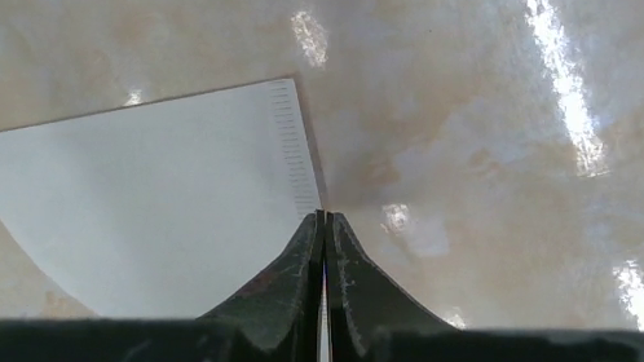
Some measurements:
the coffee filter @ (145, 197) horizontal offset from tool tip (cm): 5.9 left
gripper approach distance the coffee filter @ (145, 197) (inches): 0.6
